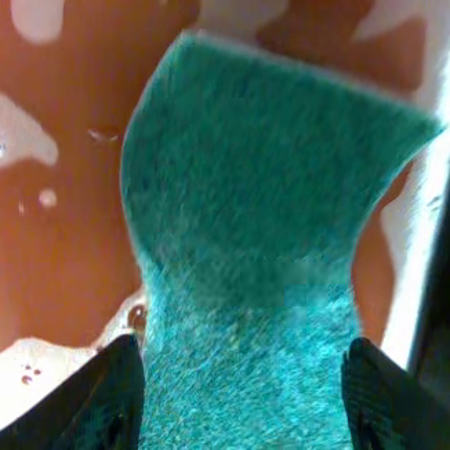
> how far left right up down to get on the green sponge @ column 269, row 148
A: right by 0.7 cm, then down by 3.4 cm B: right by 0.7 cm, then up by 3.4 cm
B
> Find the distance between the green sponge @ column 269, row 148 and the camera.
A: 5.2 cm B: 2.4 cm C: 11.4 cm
C
